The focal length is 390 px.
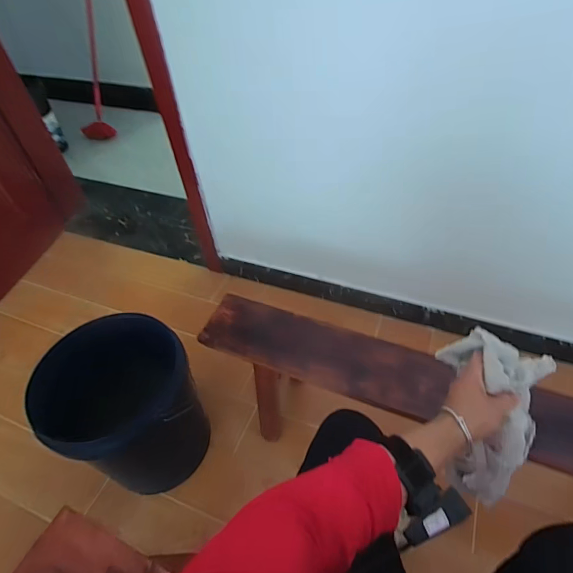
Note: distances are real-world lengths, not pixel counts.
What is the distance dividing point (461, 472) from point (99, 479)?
3.739 feet

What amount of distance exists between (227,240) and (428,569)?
42.18 inches

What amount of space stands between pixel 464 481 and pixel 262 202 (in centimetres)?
92.3

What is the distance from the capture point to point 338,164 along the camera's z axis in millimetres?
1037

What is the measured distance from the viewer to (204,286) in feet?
4.914

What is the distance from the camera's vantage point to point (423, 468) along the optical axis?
0.383m

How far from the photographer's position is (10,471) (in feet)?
3.737

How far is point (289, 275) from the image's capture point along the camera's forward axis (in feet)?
4.495

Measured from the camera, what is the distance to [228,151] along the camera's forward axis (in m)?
1.115

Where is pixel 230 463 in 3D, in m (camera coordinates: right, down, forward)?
(-0.141, 0.450, 1.004)

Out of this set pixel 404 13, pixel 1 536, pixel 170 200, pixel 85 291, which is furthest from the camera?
pixel 170 200

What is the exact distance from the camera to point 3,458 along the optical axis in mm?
1145

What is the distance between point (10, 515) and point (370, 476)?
3.869 feet

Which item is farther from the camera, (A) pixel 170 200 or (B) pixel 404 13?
(A) pixel 170 200

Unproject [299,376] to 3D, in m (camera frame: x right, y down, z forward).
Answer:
(0.028, 0.194, 0.846)

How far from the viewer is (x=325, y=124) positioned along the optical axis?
39.09 inches

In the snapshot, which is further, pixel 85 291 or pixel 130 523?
pixel 85 291

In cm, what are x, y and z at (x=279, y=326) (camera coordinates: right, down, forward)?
(-1.5, 9.0, 87.7)

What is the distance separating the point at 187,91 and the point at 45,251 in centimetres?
98.3

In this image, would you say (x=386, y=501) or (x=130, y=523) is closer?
(x=386, y=501)

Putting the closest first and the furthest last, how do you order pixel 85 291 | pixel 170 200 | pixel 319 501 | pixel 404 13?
pixel 319 501
pixel 404 13
pixel 85 291
pixel 170 200

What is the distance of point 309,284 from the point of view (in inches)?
52.90

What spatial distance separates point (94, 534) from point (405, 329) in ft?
3.086
